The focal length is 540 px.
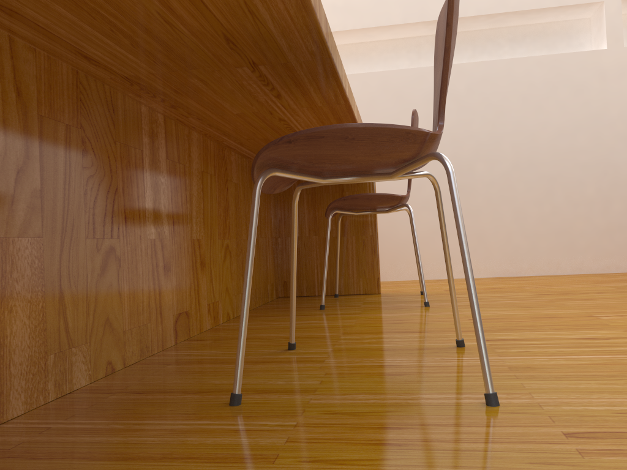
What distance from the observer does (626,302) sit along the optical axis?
1.71 metres

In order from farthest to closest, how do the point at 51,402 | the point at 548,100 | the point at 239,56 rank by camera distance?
the point at 548,100 > the point at 239,56 > the point at 51,402

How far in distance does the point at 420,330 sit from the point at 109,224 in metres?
0.78

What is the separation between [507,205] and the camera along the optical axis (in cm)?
300

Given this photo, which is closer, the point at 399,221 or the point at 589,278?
the point at 589,278

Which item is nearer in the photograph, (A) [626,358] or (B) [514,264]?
(A) [626,358]

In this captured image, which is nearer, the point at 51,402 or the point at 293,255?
the point at 51,402

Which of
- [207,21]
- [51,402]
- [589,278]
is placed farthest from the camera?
[589,278]

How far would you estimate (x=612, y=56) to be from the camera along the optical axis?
2.92 m

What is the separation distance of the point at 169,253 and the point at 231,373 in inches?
16.9

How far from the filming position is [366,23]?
3.14 meters

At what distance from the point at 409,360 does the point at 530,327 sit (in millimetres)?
463

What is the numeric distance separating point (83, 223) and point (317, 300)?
1.34 metres

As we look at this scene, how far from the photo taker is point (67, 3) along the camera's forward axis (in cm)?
71

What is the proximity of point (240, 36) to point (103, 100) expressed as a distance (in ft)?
1.18

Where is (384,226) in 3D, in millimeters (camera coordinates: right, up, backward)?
(405, 47, -3110)

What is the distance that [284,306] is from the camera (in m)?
2.04

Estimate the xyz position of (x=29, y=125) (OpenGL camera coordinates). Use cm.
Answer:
(-44, 17, -84)

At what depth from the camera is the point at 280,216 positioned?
7.96ft

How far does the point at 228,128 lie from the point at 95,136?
1.69ft

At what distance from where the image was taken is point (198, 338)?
4.57 feet

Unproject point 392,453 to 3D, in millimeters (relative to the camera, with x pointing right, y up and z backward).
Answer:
(84, -233, -577)

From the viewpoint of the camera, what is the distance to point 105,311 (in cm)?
102
